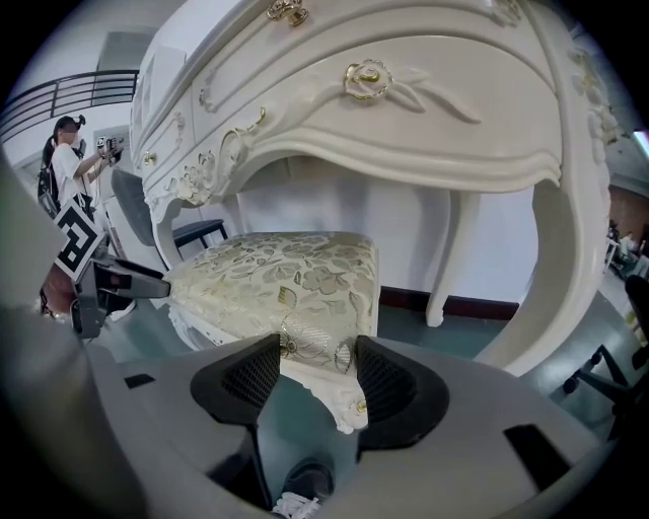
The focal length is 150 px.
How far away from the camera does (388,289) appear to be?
619 mm

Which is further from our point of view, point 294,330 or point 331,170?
point 331,170

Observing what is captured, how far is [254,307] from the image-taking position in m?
0.11

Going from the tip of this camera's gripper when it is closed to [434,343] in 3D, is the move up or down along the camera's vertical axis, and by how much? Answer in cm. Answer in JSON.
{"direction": "down", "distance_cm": 25.6}

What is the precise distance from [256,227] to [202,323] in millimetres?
726

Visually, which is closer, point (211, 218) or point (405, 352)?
point (405, 352)

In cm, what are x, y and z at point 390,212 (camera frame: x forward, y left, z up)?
(48.6, -23.7, 16.5)

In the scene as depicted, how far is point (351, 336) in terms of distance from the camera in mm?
98

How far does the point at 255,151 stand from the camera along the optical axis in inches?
4.75

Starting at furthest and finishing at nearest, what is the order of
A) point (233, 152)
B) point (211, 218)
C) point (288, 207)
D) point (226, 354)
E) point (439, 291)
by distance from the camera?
point (211, 218), point (288, 207), point (439, 291), point (233, 152), point (226, 354)

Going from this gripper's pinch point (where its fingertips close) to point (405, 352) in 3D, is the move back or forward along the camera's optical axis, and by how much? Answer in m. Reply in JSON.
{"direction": "back", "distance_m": 0.042}

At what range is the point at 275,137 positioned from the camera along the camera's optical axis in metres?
0.10

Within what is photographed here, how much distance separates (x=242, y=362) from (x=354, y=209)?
54.9cm

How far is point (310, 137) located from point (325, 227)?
0.52 metres

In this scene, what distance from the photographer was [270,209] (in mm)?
673

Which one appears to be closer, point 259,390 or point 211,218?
point 259,390

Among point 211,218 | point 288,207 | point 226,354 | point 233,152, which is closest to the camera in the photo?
point 226,354

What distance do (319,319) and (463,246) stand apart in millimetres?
466

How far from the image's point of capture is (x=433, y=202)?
1.344ft

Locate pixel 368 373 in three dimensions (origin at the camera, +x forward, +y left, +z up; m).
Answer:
(0.078, -0.028, -0.068)

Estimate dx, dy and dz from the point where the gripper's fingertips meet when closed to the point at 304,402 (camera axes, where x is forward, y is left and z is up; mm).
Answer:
(252, 42, -369)

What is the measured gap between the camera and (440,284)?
0.42 meters

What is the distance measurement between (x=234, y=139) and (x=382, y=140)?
0.14 m

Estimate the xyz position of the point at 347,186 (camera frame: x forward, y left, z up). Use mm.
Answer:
(503, -91, 261)

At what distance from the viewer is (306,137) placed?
92 millimetres

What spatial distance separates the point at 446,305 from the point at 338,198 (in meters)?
0.62

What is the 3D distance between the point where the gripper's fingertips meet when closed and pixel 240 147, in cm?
18.0
